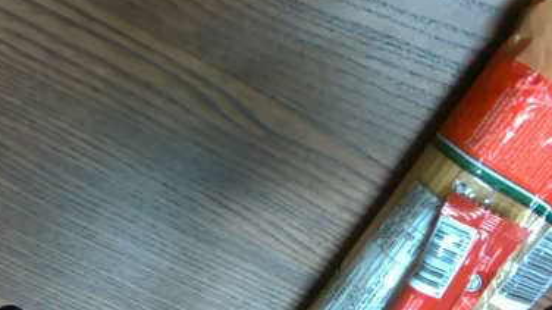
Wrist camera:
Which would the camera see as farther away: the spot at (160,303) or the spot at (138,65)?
It would be the spot at (160,303).
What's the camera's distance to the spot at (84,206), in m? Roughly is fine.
Maybe 0.23 meters.
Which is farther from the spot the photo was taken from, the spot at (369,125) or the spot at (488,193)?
Farther: the spot at (369,125)
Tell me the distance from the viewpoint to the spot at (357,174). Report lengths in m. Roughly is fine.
The depth is 0.22 meters.
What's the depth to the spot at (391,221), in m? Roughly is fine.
Roughly 0.21 meters from the viewpoint.
